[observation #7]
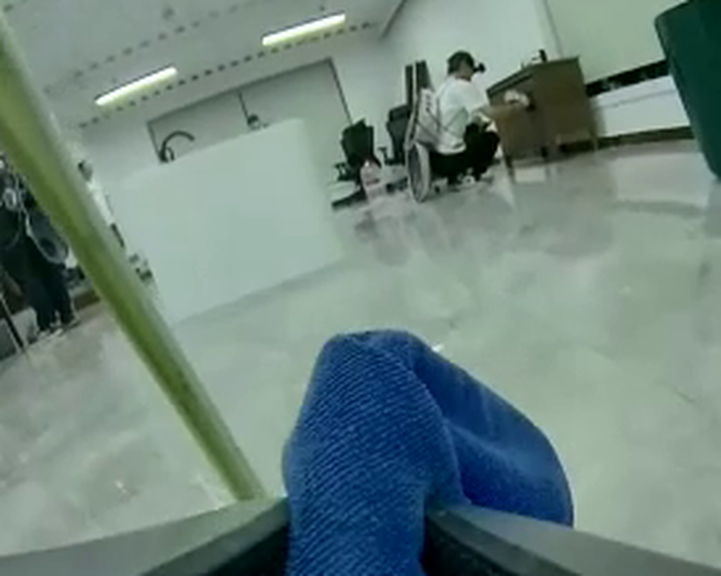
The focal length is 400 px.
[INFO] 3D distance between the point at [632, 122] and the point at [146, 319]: 340 centimetres
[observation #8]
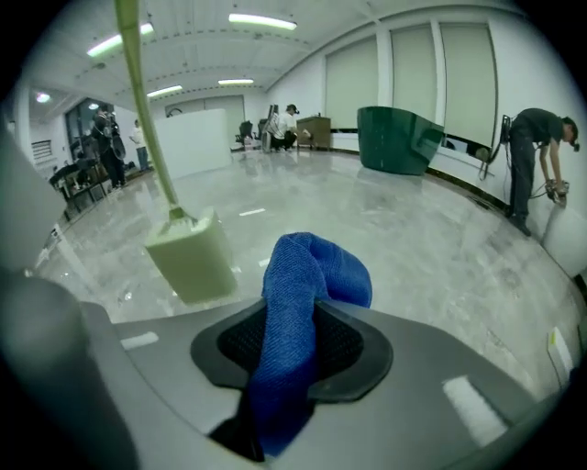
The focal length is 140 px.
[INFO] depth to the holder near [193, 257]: 14 centimetres
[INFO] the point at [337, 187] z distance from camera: 59 centimetres
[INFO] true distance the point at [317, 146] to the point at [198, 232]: 346 centimetres
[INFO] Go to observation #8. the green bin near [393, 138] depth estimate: 82 centimetres
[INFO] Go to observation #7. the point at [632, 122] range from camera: 251 centimetres
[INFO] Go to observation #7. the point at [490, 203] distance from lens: 173 centimetres
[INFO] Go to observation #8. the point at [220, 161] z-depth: 119 centimetres
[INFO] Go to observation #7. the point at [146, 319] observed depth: 14 centimetres
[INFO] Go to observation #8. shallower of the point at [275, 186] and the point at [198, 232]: the point at [198, 232]
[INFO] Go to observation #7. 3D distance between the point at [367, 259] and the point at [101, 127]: 570 centimetres
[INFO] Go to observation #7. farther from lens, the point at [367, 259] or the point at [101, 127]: the point at [101, 127]
